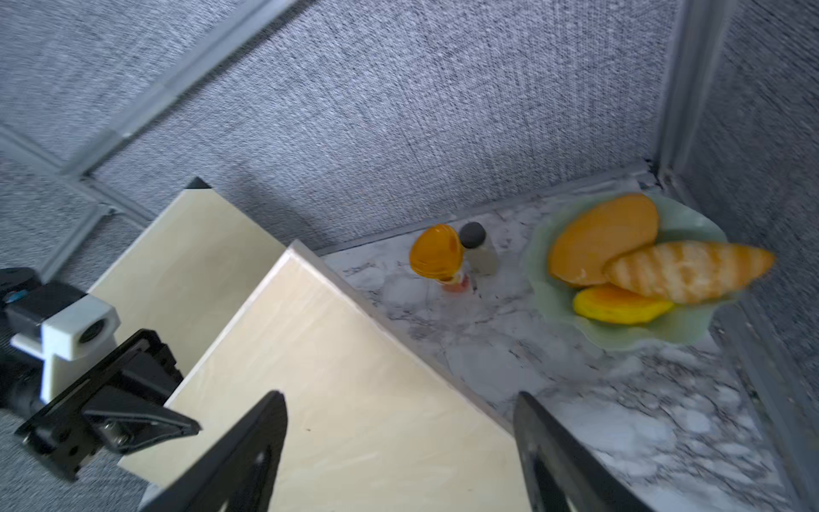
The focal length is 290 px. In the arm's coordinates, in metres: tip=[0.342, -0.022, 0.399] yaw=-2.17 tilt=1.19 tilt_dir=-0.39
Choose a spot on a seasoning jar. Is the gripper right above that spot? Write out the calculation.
Seasoning jar: at (482, 254)
Going straight down, the gripper lands at: (485, 451)
Error right in the picture ≈ -0.003 m
Error up in the picture ≈ 0.283 m
Picture right, in the arm's axes = (cos(yaw), sin(yaw)) = (cos(-2.17), sin(-2.17)) = (-0.564, -0.826)
Picture up, in the arm's axes = (-sin(yaw), cos(yaw)) = (0.826, -0.564)
Move = error right × picture right + error up × picture up = -0.003 × (-0.564, -0.826) + 0.283 × (0.826, -0.564) = (0.235, -0.157) m
New position = tip + move = (0.342, -0.022) + (0.235, -0.157) = (0.577, -0.179) m
Distance to move = √(0.235² + (-0.157)²) = 0.283 m
Lined up (within 0.02 m)? 0.283 ≥ 0.02, so no
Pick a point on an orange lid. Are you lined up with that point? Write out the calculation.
Orange lid: at (436, 253)
Going straight down, the gripper lands at: (485, 451)
Error right in the picture ≈ -0.070 m
Error up in the picture ≈ 0.278 m
Picture right, in the arm's axes = (cos(yaw), sin(yaw)) = (cos(-2.17), sin(-2.17)) = (-0.564, -0.826)
Picture up, in the arm's axes = (-sin(yaw), cos(yaw)) = (0.826, -0.564)
Move = error right × picture right + error up × picture up = -0.070 × (-0.564, -0.826) + 0.278 × (0.826, -0.564) = (0.269, -0.099) m
New position = tip + move = (0.342, -0.022) + (0.269, -0.099) = (0.611, -0.121) m
Distance to move = √(0.269² + (-0.099)²) = 0.287 m
Lined up (within 0.02 m)? 0.287 ≥ 0.02, so no
